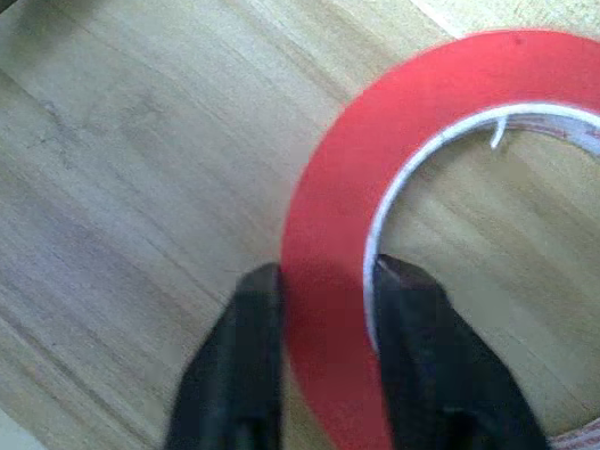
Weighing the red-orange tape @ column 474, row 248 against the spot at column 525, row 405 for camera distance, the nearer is the spot at column 525, row 405.
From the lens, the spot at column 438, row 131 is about 9.6 cm away.
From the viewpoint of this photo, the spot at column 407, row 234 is 11.0 cm away.
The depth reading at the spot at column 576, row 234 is 10.9 cm.
